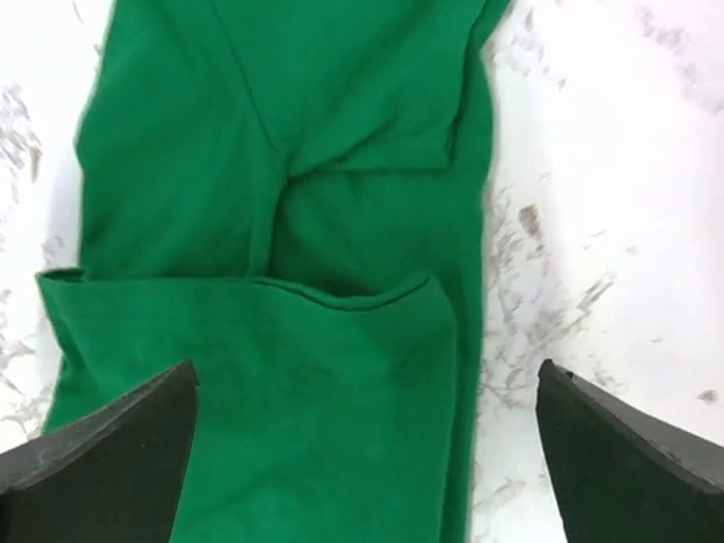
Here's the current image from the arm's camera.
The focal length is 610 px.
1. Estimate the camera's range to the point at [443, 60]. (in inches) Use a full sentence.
The depth of the point at [443, 60] is 10.2 inches.
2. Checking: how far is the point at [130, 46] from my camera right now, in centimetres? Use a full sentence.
The point at [130, 46] has a depth from the camera of 29.7 centimetres.
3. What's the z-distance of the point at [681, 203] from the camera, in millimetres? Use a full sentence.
Relative to the camera, the point at [681, 203] sits at a depth of 241 millimetres.
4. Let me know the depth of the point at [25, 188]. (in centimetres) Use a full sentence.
Along the camera's viewing axis, the point at [25, 188] is 31.9 centimetres out.
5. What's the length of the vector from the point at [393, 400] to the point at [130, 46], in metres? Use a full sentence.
Between the point at [393, 400] and the point at [130, 46], the distance is 0.209 metres.
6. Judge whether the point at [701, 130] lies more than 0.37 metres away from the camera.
No.
